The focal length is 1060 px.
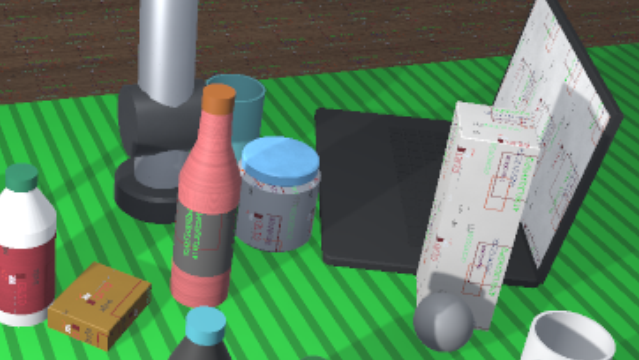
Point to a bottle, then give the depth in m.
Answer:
(22, 251), 0.947 m

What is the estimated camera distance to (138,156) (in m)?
1.135

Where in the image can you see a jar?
(278,193)

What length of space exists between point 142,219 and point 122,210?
0.028m

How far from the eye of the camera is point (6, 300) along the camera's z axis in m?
0.978

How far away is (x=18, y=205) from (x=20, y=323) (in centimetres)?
12.9

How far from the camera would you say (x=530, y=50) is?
1335mm

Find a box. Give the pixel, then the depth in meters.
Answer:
(479, 205), 1.025 meters

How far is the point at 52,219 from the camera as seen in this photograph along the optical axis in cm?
96.0

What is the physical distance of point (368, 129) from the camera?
4.581ft

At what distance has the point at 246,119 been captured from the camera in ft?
4.040

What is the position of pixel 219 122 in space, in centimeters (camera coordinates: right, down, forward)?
(-9.1, -5.2, 96.5)

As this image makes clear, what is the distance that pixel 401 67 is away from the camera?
5.231 ft

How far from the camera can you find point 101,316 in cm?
98.8

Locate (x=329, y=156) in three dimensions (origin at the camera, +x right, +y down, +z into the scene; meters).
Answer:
(0.011, -0.030, 1.326)

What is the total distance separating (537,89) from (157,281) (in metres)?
0.506
